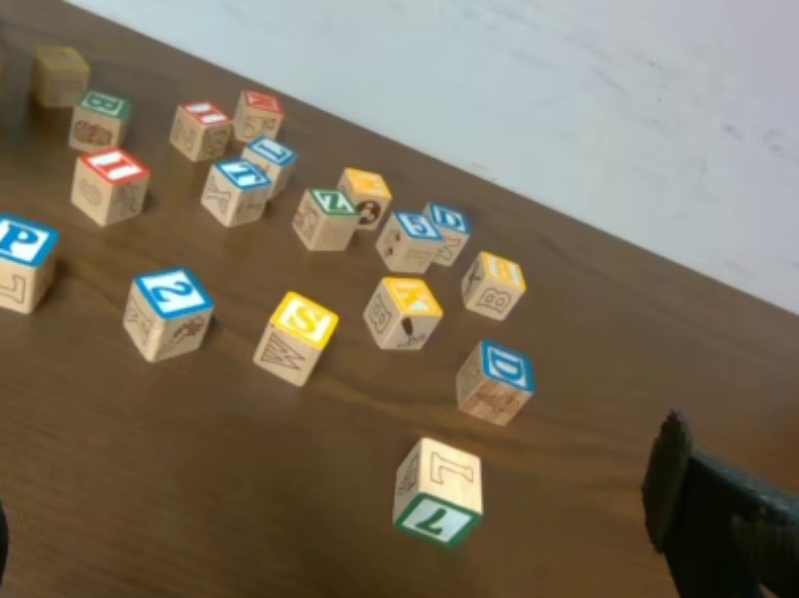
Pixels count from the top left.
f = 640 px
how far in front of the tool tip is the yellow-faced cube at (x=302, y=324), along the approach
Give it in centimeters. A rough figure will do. 21 cm or so.
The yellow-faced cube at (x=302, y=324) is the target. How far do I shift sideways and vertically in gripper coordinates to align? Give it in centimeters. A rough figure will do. You'd move 1 cm to the left and 8 cm down.
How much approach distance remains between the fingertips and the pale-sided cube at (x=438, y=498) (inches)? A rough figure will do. Close to 5 in.
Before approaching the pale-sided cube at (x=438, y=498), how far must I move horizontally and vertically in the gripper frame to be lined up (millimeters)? The in-plane displacement from the gripper axis to the pale-sided cube at (x=438, y=498) amounts to 53 mm to the right and 122 mm down.
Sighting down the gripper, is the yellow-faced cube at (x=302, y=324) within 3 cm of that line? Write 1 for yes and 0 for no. 0
